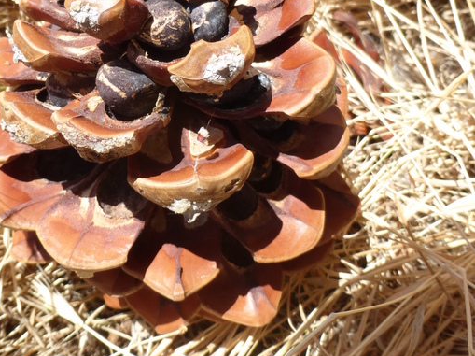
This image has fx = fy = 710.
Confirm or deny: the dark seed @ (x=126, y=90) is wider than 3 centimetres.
No
